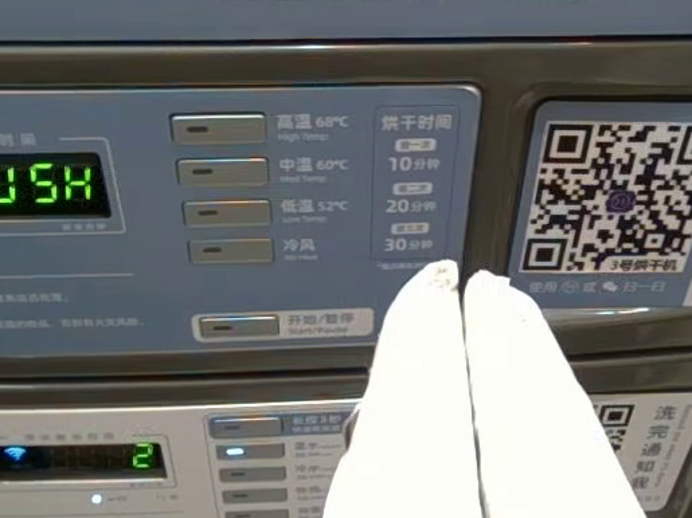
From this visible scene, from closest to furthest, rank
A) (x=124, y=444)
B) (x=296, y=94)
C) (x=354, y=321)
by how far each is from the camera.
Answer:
(x=296, y=94) → (x=354, y=321) → (x=124, y=444)

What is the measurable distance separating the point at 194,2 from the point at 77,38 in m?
0.03

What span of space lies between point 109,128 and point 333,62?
68 millimetres

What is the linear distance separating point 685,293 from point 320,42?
17.1 centimetres

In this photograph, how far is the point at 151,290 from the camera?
0.993 ft

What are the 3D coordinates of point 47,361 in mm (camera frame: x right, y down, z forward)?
(-108, 38, 323)

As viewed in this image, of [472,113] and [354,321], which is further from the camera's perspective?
[354,321]

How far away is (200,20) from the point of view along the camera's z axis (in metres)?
0.25

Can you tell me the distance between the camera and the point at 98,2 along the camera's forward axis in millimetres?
243

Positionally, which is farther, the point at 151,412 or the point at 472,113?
the point at 151,412

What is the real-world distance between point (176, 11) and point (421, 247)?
4.24 inches

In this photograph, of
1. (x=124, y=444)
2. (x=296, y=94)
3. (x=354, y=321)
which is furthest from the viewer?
(x=124, y=444)

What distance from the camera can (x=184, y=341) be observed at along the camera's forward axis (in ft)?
1.04

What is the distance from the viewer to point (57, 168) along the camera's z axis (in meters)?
0.27

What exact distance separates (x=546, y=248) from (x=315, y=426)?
11.6 cm

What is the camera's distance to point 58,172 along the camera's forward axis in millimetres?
274

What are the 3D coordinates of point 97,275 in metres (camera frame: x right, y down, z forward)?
(-0.082, 0.006, 0.298)

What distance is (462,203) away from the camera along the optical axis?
0.29m

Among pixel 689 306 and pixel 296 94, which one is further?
pixel 689 306

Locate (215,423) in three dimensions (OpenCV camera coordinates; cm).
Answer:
(-5.1, 6.5, 34.6)

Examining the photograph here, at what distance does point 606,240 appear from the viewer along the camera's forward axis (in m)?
0.31

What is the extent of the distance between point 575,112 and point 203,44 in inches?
4.50

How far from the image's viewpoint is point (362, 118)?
267 millimetres
